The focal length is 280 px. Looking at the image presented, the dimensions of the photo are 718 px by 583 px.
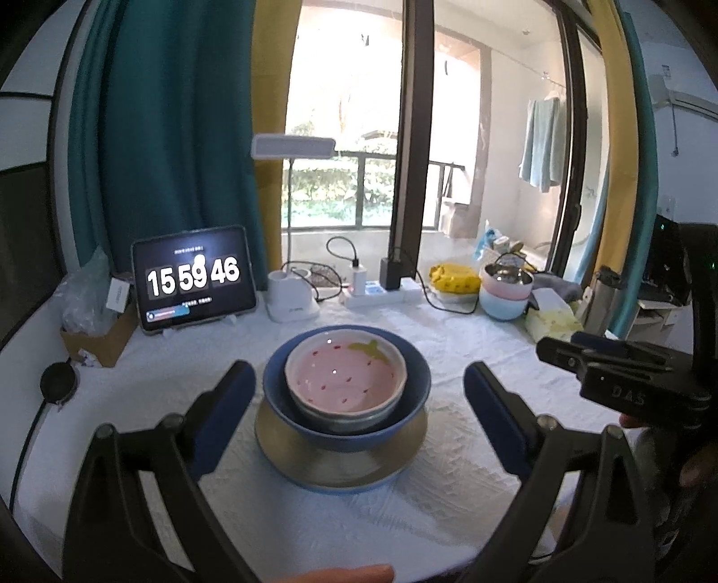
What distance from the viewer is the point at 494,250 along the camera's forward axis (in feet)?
2.12

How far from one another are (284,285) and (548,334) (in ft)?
1.76

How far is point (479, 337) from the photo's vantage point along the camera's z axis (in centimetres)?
50.7

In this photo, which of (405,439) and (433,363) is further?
(433,363)

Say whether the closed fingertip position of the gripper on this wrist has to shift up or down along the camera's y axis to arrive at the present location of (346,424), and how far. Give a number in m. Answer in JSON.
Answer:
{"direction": "down", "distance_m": 0.085}

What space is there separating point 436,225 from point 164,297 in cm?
241.8

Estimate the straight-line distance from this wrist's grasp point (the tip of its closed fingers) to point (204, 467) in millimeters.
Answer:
85

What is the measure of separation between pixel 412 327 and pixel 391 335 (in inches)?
8.91

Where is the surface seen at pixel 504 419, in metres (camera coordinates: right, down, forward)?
(0.049, 0.043, 0.075)

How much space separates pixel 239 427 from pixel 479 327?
1.586ft

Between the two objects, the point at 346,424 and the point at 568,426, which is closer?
the point at 346,424

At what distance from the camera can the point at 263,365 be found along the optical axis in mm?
406

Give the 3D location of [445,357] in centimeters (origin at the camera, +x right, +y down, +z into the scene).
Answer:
(15.4, 11.7, 45.2)

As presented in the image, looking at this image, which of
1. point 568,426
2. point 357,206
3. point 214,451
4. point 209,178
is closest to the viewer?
point 214,451

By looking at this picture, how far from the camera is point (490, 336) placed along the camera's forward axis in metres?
0.51

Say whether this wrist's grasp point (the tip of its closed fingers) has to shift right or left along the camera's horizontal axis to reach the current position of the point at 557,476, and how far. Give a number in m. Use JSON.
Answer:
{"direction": "right", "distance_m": 0.053}

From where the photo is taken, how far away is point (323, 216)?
203.7 cm

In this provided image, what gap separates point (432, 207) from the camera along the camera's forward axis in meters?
2.40

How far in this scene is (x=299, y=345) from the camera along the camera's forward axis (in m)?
0.29

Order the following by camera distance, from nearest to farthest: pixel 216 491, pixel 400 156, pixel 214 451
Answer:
pixel 214 451
pixel 216 491
pixel 400 156

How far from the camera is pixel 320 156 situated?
46.2cm

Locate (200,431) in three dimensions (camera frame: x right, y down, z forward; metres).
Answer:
(-0.049, 0.044, 0.067)

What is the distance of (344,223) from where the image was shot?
210.4 cm

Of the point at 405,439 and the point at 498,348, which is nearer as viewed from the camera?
the point at 405,439

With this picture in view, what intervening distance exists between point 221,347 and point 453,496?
0.41m

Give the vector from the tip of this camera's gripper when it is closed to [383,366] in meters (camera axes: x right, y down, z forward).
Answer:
(0.030, 0.052, 0.172)

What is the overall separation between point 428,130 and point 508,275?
0.43 metres
